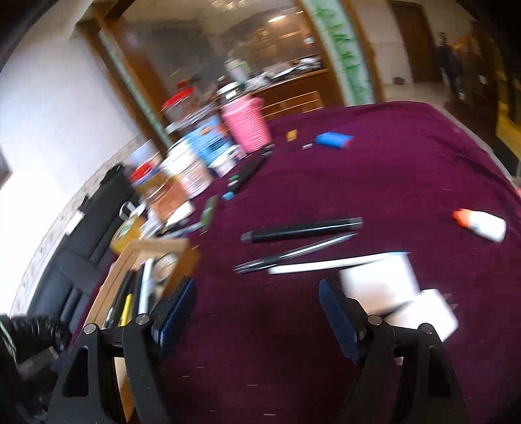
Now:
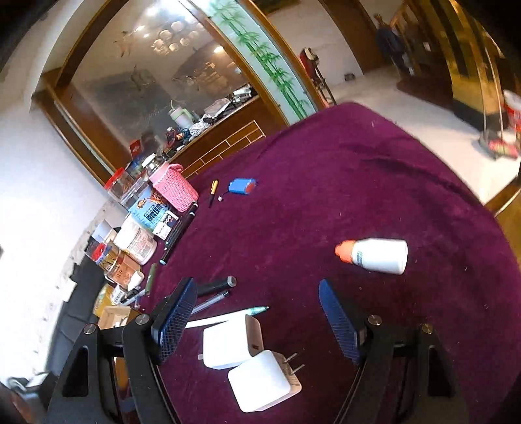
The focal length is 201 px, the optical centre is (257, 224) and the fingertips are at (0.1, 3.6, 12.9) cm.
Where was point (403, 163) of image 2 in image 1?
[485, 168]
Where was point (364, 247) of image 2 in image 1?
[479, 215]
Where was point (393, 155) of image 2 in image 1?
[476, 159]
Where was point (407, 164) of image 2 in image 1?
[489, 170]
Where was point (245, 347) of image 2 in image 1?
[409, 288]
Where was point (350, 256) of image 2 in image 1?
[467, 221]
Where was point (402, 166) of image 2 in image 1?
[484, 170]
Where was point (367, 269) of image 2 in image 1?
[477, 234]
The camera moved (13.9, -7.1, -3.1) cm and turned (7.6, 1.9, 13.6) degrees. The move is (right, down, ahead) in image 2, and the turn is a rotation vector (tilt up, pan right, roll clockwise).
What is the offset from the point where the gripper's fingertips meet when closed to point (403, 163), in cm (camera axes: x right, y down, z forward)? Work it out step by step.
In image 1: (485, 168)
Lens distortion: too large to triangulate
Estimated depth ~ 20.0 cm
Right of the camera ~ 18.9 cm
Down from the camera ~ -7.9 cm
Offset = (right, down, depth) - fingertips = (18.9, -7.9, 20.0) - (0.1, 3.6, 12.9) = (18.8, -11.5, 7.1) cm
Would closing now pinch that exact spot? no
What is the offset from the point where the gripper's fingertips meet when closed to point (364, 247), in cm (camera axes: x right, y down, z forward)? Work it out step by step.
In image 1: (479, 215)
Lens distortion: too large to triangulate
Estimated depth ~ 15.6 cm
Right of the camera ~ 9.3 cm
Down from the camera ~ 1.9 cm
Offset = (right, down, depth) - fingertips = (9.3, 1.9, 15.6) - (0.1, 3.6, 12.9) = (9.2, -1.7, 2.7) cm
Would closing now pinch that exact spot? no
